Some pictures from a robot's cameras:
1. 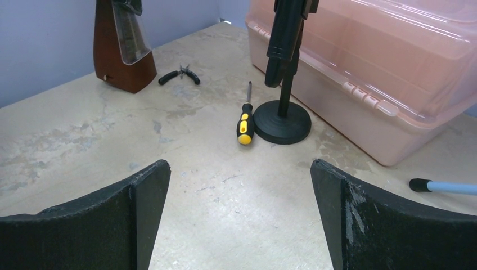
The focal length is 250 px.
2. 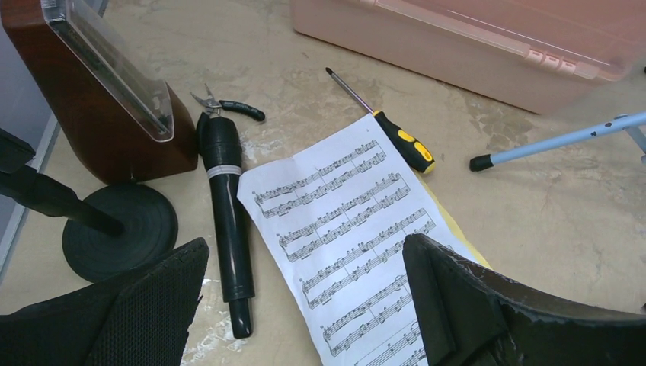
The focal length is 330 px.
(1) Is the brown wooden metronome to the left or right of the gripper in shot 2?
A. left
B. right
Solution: A. left
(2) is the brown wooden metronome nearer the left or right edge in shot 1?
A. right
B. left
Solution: B. left
